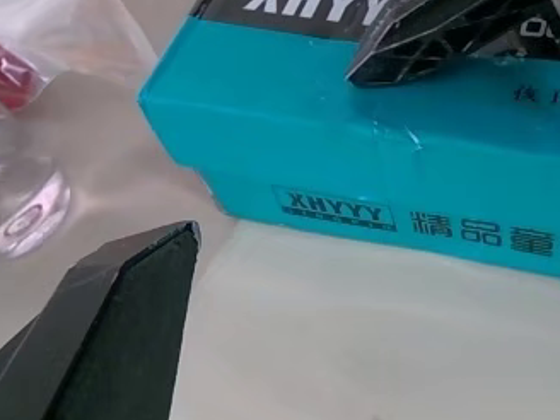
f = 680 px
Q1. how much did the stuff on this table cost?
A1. i can't tell what any of it cost from a photo.

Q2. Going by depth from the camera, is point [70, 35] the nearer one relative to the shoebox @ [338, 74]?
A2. No.

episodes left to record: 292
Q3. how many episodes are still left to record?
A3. there are 292 episodes left to record.

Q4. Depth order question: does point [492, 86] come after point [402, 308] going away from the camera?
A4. No.

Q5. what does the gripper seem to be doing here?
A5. it looks like it's reaching for the box, maybe to open it or move it.

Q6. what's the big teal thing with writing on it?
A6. it's a cardboard box with a lid, and it looks like a shoebox.

